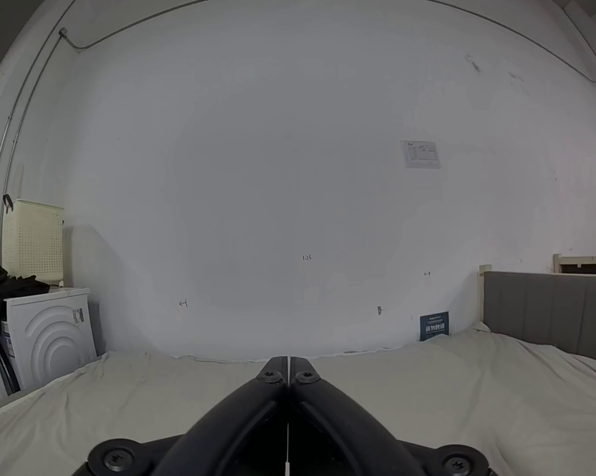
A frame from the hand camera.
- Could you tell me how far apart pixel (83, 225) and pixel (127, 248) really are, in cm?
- 45.0 centimetres
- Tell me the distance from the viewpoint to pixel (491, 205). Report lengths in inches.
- 46.8 inches
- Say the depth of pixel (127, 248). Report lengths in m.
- 1.197 metres
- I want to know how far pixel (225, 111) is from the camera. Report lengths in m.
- 1.253 metres
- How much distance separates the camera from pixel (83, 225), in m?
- 1.219 metres
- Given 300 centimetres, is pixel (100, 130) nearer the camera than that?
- yes
